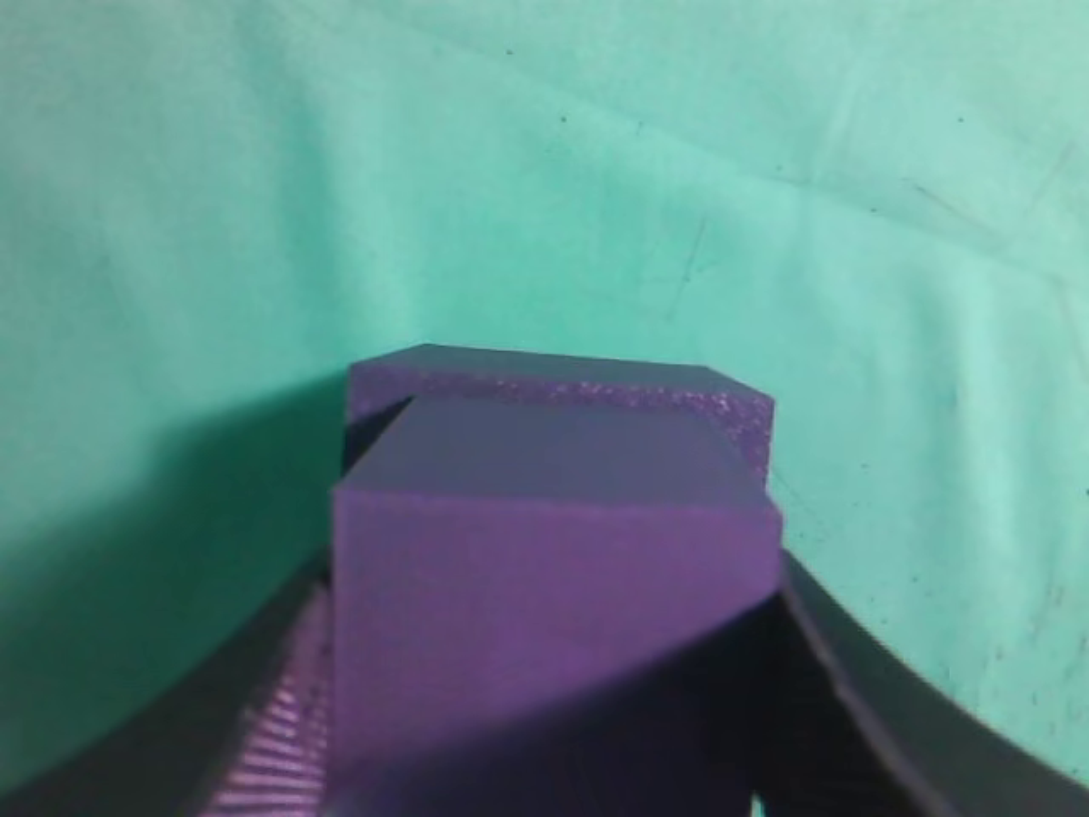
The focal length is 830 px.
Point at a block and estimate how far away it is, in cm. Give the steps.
Pixel: (535, 557)
Edges: (334, 589), (772, 595)
Span in the image = √((772 - 334)² + (595 - 589)²) = 438 px
True span ≈ 5.1 cm
Depth = focal length × true span / span in the image = 830 × 5.1 / 438 = 9.7 cm
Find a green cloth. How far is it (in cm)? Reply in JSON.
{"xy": [822, 199], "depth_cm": 22.9}
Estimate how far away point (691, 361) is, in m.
0.234
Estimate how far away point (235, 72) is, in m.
0.234
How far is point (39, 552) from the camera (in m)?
0.248
